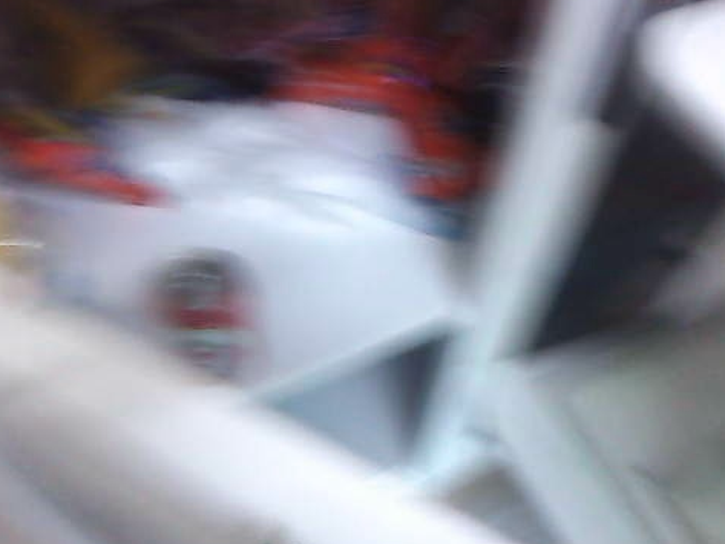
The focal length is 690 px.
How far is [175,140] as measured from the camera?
71.8 cm

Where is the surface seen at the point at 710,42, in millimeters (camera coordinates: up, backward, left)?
(123, -385, -186)

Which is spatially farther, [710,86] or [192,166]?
[192,166]

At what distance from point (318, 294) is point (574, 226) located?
0.24m

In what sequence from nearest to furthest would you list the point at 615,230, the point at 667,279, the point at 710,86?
the point at 710,86 → the point at 615,230 → the point at 667,279

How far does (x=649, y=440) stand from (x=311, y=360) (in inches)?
13.31

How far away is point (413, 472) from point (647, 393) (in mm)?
395

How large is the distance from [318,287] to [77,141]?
0.25 metres

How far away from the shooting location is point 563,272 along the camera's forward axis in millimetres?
635

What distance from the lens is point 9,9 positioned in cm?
66.1

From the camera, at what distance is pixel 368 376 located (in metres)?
1.09

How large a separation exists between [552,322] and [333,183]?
0.880ft

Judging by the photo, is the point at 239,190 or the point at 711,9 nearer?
the point at 711,9

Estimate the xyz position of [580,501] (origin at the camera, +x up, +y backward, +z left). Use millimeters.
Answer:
(-215, -651, -203)

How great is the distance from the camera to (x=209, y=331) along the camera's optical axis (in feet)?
1.69

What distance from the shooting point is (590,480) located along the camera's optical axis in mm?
664

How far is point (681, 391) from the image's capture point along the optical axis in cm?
71.0

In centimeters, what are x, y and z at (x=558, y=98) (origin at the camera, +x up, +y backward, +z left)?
(10.3, -42.4, -11.7)

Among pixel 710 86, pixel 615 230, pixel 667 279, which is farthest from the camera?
pixel 667 279

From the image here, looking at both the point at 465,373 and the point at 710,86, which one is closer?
the point at 710,86

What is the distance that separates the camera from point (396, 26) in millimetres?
749

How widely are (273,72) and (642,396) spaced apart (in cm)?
52.5

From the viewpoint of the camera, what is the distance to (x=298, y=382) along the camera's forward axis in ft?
1.98
